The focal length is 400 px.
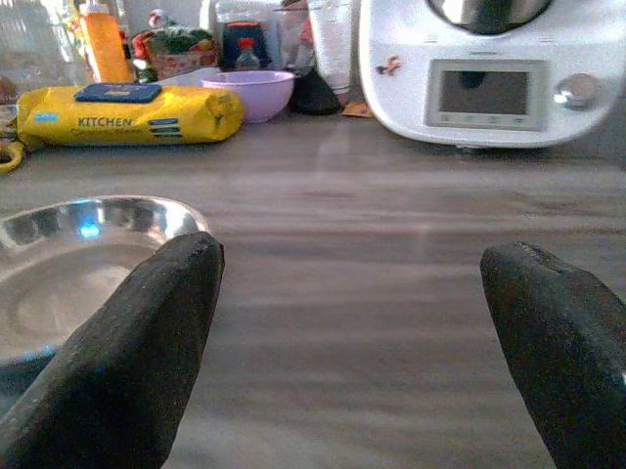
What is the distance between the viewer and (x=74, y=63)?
2.261 feet

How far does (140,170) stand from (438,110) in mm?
316

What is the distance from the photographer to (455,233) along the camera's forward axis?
27.5 cm

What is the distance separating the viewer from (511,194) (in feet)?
1.087

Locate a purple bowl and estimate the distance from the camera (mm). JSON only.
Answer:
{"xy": [256, 95], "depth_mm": 529}

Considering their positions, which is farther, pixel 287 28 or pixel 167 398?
pixel 287 28

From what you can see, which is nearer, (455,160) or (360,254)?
(360,254)

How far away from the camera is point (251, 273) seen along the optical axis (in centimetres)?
23.6

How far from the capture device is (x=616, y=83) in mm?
386

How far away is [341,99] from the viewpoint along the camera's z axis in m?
0.642

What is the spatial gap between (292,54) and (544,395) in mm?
662

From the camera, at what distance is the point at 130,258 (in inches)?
9.38

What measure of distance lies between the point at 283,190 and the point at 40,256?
0.605 feet

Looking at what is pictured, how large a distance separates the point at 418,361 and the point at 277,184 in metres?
0.226

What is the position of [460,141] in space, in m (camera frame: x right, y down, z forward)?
(0.152, -0.092, 0.407)

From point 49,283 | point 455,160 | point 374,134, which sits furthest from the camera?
point 374,134

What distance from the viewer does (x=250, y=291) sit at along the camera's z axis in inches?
8.65

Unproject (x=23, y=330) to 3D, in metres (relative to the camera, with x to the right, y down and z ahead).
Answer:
(-0.138, 0.048, 0.187)
